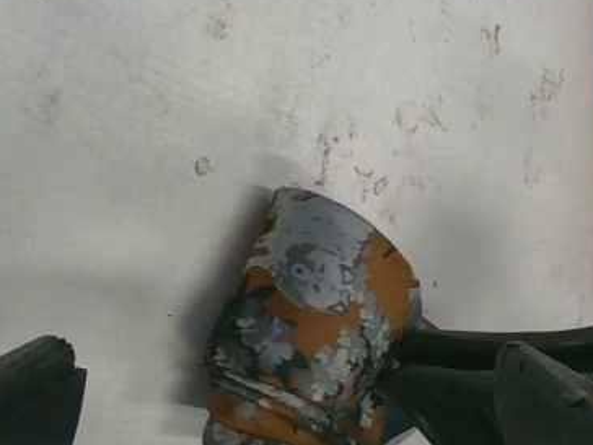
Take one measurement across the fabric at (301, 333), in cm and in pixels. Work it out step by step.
Actual size ≈ 6.3 cm
Endpoints: (224, 309), (388, 361)
Size in pixels = √((388 - 224)² + (361 - 309)²) = 172 px
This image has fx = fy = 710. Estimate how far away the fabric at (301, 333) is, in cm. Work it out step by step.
Distance = focal length × actual size / size in pixels = 710 × 6.3 / 172 = 26.0 cm
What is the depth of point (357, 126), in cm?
29.9
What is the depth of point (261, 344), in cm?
23.3
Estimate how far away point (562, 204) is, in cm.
45.7
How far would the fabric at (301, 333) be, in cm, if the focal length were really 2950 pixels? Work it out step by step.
Distance = focal length × actual size / size in pixels = 2950 × 6.3 / 172 = 108.1 cm
